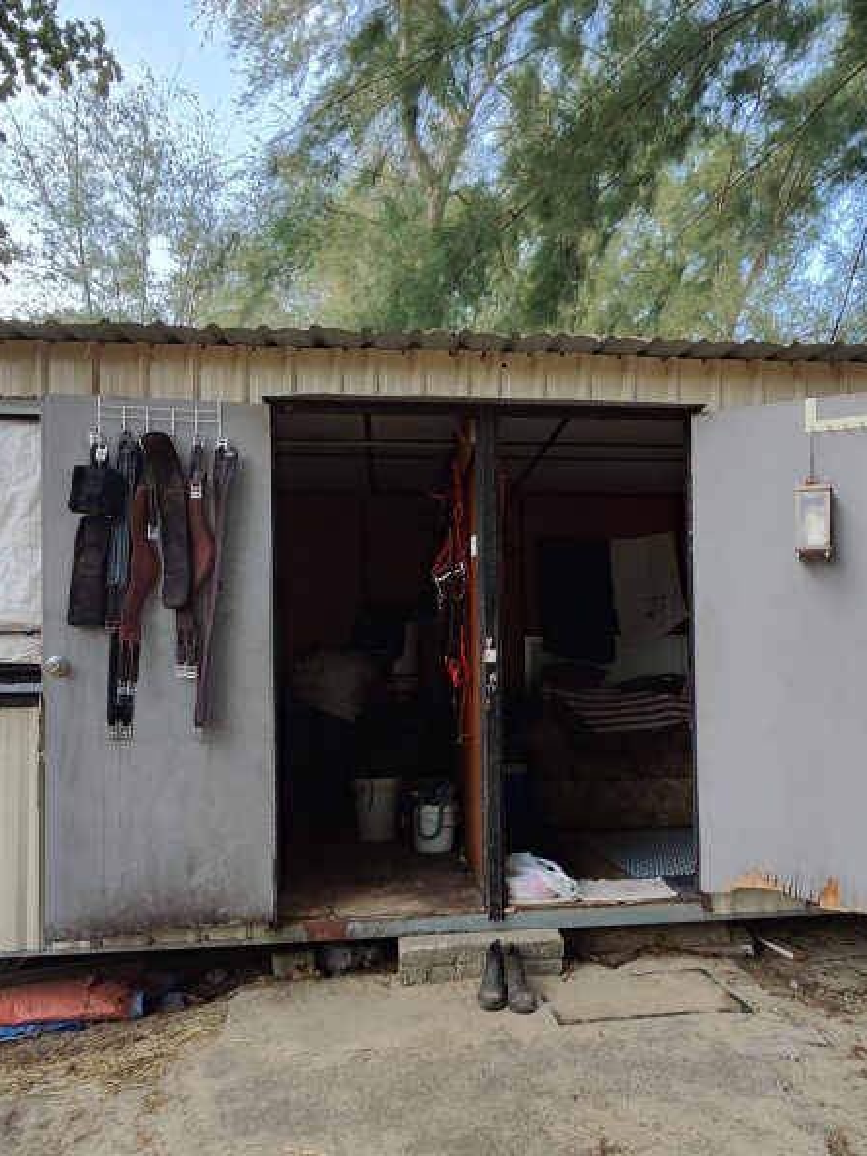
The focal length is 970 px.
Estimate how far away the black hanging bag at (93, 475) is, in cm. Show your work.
Opposite edges: (97, 443), (97, 517)
True size ≈ 27.3 cm
Size in the image = 517 - 443 = 74 px
Depth = focal length × true size / size in the image = 970 × 27.3 / 74 = 357.9 cm
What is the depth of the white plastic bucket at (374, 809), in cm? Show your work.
Opposite edges: (378, 777), (378, 842)
True size ≈ 38.5 cm
Size in the image = 842 - 777 = 65 px
Depth = focal length × true size / size in the image = 970 × 38.5 / 65 = 574.5 cm
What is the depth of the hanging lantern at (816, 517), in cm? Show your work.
Opposite edges: (813, 482), (814, 561)
True size ≈ 31.8 cm
Size in the image = √((814 - 813)² + (561 - 482)²) = 79 px
Depth = focal length × true size / size in the image = 970 × 31.8 / 79 = 390.5 cm
